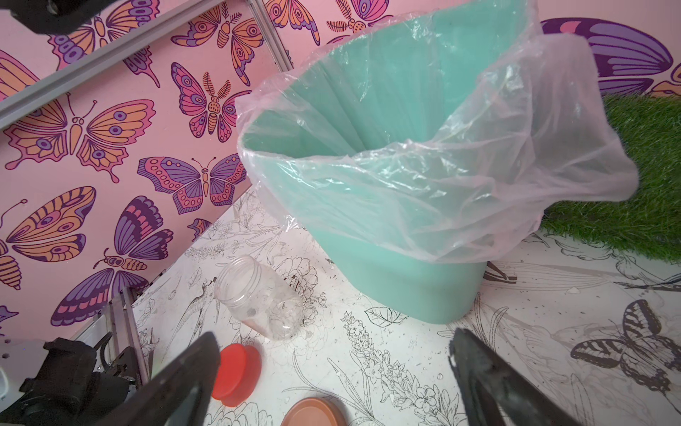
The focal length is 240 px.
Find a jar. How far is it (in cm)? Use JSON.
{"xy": [256, 295], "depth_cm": 29.7}
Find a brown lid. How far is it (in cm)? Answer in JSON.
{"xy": [313, 411], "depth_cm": 27.6}
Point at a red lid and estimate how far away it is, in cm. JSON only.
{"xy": [237, 377], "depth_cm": 32.6}
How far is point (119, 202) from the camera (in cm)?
58.1
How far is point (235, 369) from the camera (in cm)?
33.5
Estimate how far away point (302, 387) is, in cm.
31.5
